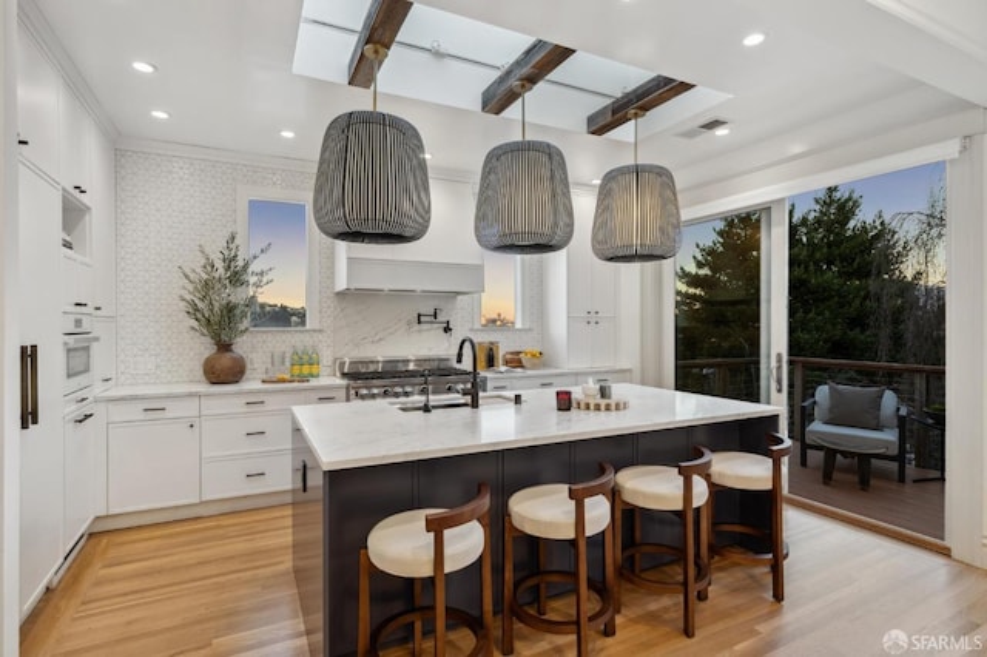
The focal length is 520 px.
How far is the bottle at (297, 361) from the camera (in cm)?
439.8
